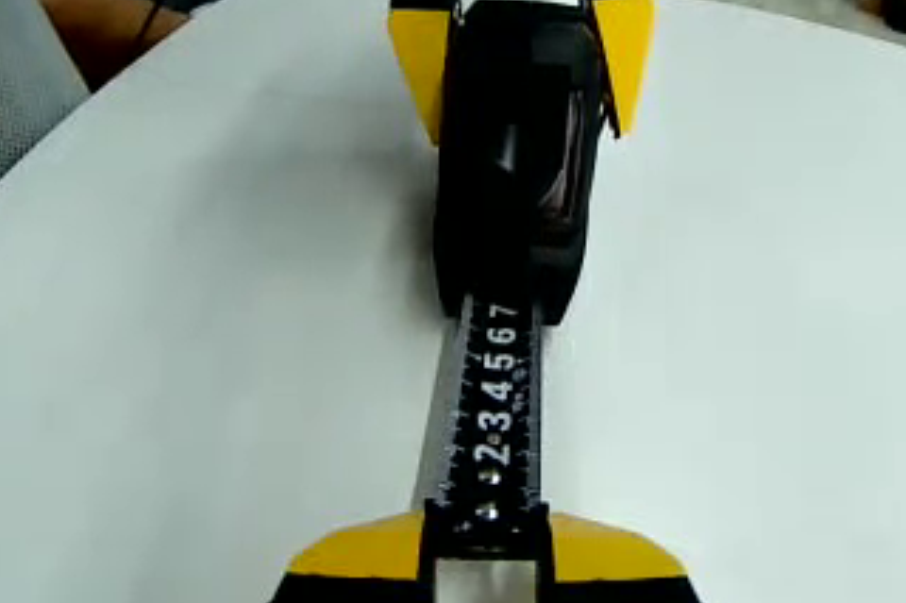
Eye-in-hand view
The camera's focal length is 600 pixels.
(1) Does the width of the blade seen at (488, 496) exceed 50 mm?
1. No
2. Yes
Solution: 1
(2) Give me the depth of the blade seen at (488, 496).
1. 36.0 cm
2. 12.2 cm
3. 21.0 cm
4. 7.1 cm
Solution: 2
